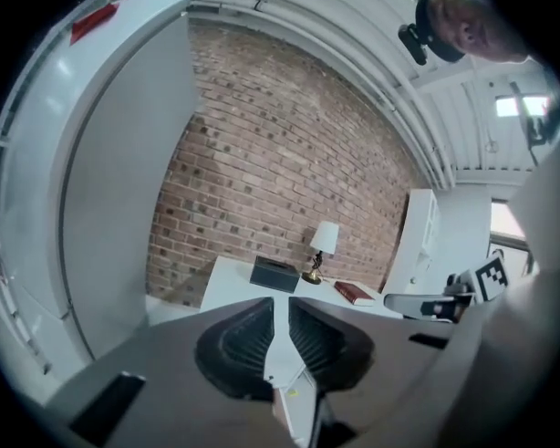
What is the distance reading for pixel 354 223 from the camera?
102.3cm

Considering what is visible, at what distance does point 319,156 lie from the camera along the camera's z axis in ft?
2.80

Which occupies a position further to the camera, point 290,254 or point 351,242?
point 351,242

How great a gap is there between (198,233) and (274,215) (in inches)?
17.06

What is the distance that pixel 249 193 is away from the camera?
2.424 feet

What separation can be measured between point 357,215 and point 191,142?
1226 mm

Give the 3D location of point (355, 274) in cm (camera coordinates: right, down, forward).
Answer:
(68.2, 45.2, 110.7)

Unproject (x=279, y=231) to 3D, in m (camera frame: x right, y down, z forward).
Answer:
(-0.003, 0.044, 0.822)

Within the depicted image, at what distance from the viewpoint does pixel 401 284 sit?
1079 mm

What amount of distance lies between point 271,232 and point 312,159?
0.54 metres

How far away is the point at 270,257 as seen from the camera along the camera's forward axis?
822mm

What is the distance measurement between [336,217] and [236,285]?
2.590ft

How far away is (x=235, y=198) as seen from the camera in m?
0.72

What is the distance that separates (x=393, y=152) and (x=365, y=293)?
1479 millimetres

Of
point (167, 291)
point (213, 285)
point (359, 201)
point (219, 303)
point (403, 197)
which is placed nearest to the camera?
point (219, 303)

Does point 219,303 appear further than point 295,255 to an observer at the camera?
No

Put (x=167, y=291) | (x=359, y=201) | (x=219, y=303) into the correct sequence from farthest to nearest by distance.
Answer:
(x=359, y=201) > (x=167, y=291) > (x=219, y=303)

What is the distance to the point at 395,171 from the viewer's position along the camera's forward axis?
1182mm

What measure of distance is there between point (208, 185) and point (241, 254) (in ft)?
1.37

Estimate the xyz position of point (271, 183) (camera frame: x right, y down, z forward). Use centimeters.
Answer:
(-5.0, -23.2, 77.3)

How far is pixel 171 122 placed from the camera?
1.310 ft

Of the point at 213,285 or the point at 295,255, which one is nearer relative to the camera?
the point at 213,285

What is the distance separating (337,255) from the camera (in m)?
1.00
